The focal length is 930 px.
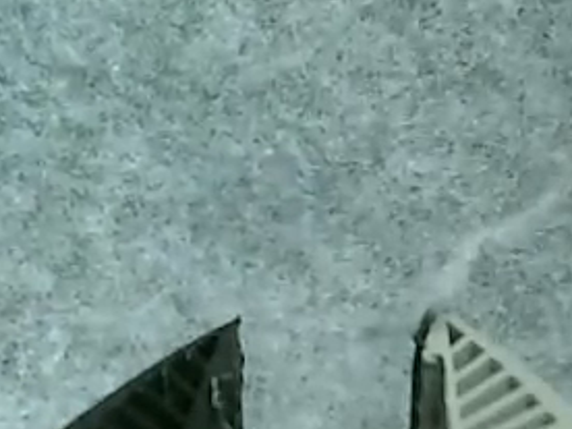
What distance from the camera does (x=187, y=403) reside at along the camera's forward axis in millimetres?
115

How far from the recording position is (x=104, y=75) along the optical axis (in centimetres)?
15.2

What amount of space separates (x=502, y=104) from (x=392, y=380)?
1.89 inches

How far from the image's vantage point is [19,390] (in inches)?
6.10

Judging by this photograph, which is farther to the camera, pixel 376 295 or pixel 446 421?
pixel 376 295

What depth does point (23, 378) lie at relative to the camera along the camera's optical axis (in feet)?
0.508

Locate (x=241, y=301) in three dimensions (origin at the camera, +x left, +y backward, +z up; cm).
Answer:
(0.7, -15.3, -1.4)

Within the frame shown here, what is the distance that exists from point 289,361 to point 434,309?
0.99 inches

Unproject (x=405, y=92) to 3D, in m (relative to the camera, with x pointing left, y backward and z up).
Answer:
(-0.019, -0.150, 0.020)

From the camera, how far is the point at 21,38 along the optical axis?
5.99 inches

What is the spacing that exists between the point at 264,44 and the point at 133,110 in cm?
2.4

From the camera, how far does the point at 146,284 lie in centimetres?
15.3

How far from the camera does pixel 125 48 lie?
152mm

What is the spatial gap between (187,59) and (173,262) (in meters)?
0.033

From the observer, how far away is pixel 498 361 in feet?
0.389

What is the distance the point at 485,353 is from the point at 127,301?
6.1cm

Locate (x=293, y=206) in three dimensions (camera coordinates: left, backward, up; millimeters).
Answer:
(-1, -152, 1)

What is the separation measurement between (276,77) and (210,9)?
0.015 metres

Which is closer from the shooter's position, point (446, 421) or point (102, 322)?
point (446, 421)

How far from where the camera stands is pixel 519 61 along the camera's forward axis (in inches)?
5.89

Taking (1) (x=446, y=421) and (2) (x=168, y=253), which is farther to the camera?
(2) (x=168, y=253)
